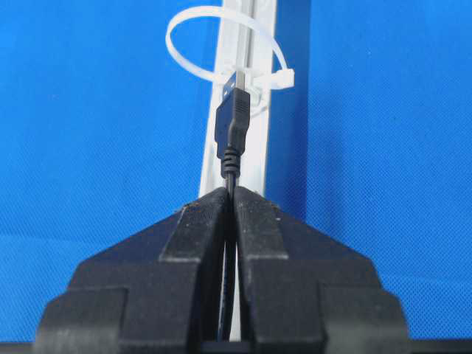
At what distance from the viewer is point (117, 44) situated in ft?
0.905

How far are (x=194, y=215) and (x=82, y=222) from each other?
131 mm

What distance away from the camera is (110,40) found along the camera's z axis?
277mm

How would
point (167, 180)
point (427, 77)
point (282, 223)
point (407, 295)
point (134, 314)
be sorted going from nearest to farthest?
1. point (134, 314)
2. point (282, 223)
3. point (407, 295)
4. point (167, 180)
5. point (427, 77)

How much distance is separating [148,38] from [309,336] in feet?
0.802

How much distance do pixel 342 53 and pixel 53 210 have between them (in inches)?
7.10

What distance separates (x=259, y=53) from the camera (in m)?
0.242

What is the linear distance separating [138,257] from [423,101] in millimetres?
227

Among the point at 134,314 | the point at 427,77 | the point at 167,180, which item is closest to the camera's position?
the point at 134,314

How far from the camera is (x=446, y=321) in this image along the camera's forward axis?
8.48 inches

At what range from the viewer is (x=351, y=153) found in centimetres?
25.0

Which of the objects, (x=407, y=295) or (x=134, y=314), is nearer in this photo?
(x=134, y=314)

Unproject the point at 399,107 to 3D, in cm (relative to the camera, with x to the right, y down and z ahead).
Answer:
(9.1, -4.2, 26.3)

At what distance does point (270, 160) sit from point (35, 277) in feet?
0.411

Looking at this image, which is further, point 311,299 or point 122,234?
point 122,234

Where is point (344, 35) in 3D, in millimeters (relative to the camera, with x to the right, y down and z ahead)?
(66, -88, 283)

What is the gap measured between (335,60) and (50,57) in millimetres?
162

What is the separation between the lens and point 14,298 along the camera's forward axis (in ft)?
0.702

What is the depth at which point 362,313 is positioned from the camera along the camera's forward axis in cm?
6.9

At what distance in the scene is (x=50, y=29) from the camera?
10.99 inches

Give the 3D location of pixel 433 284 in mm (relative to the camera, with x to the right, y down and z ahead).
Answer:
(93, 47, 222)

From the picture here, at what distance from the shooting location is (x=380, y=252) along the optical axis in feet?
0.747

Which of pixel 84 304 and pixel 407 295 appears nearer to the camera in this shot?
pixel 84 304
